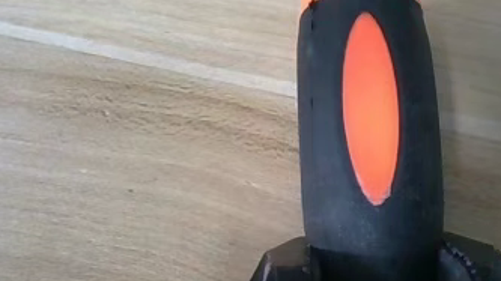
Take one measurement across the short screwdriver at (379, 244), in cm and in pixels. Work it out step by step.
Real size ≈ 1.9 cm
Edge pixels: (315, 248), (438, 242)
Size in the image = sqrt((438 - 315)^2 + (248 - 242)^2) = 123 px
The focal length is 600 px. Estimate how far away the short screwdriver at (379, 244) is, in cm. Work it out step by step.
Depth = focal length * real size / size in the image = 600 * 1.9 / 123 = 9.3 cm
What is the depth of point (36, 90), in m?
0.14
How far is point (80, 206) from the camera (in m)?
0.12
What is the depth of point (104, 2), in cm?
14.3
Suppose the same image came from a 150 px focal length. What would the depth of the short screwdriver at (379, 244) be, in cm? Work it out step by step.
Depth = focal length * real size / size in the image = 150 * 1.9 / 123 = 2.3 cm
